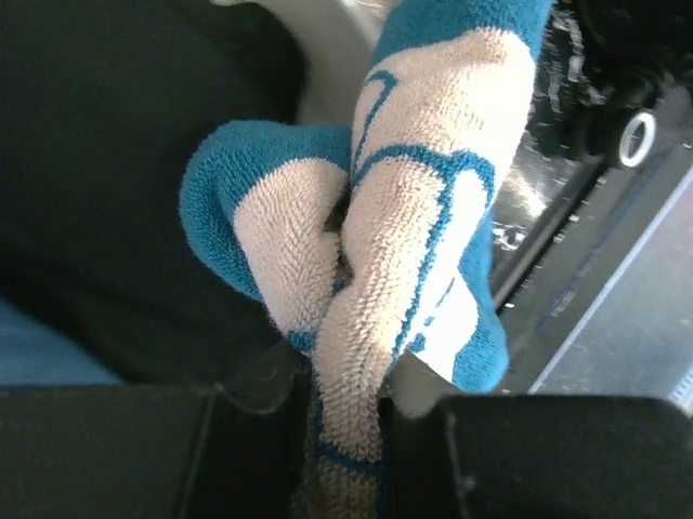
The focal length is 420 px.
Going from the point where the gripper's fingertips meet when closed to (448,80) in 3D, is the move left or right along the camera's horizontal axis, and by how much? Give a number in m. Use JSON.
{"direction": "right", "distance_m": 0.024}

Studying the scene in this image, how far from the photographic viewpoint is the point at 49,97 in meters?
0.143

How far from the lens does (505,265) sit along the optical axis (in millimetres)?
415

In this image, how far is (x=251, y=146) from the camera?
0.334 ft

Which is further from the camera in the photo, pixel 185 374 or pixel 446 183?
pixel 185 374

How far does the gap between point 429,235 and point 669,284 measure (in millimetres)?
640

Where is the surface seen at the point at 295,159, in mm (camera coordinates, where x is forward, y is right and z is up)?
(100, -13, 25)

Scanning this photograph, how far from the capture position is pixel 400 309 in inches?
3.24

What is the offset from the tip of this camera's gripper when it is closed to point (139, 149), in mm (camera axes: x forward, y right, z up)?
(11, -78, 63)

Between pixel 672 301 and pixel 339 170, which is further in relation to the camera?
pixel 672 301

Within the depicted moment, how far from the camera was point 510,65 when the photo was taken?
98 mm

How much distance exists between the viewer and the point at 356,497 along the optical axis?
0.077 metres

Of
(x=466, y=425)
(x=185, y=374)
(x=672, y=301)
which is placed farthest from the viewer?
(x=672, y=301)

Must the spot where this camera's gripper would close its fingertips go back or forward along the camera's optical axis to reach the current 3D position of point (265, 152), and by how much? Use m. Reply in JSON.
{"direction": "back", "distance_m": 0.049}

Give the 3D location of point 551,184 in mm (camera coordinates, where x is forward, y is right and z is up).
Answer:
(409, 198, 77)

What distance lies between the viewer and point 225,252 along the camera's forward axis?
0.106 meters

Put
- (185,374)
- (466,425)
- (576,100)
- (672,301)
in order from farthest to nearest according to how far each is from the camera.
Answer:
(672,301) > (576,100) > (185,374) > (466,425)

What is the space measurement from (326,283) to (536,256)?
0.395 m

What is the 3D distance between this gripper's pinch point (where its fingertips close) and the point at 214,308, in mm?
93

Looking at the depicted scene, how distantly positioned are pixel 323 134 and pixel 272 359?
5.6 centimetres

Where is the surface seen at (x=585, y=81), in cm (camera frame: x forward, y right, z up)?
(38.5, 21.9, 16.8)

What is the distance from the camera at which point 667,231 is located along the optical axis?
1.713ft

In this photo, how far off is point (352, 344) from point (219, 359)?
0.574 feet

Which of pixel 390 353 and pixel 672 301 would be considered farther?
pixel 672 301

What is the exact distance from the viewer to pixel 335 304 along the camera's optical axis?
0.280ft

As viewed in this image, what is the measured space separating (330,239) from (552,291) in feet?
1.409

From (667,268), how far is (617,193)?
0.181m
